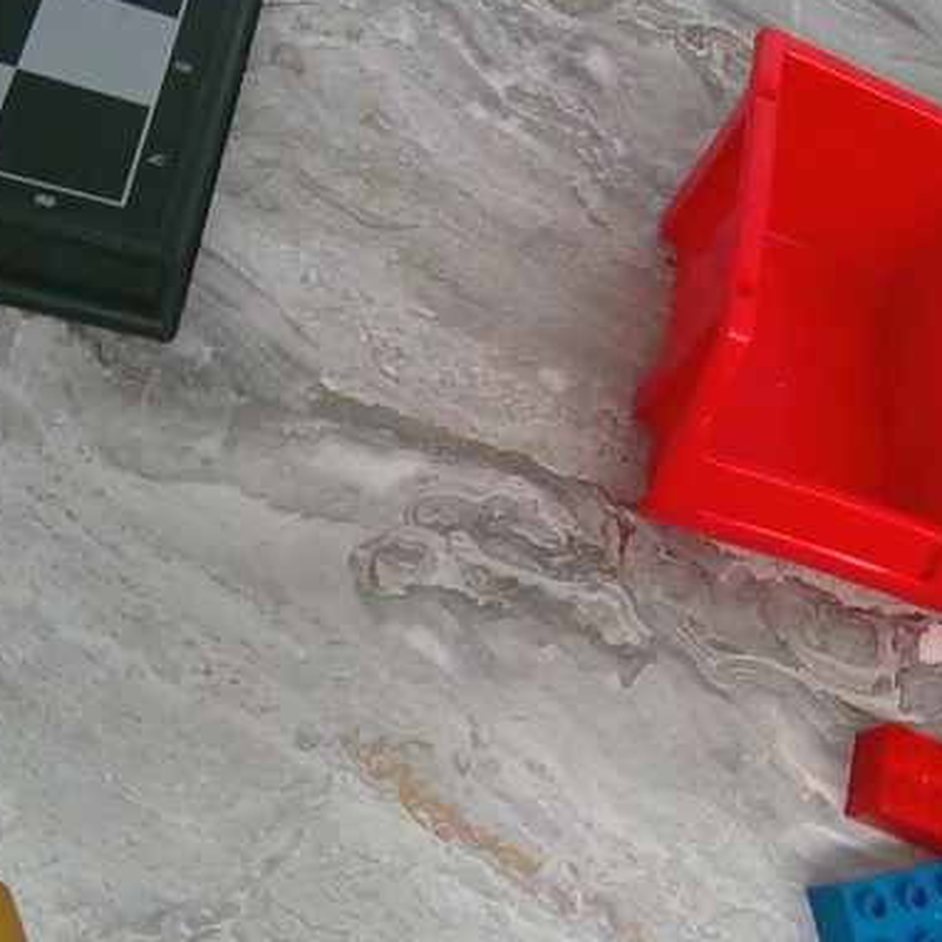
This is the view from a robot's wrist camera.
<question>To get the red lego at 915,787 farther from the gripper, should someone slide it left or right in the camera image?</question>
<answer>right</answer>
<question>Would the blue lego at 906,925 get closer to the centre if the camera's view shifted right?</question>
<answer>yes</answer>
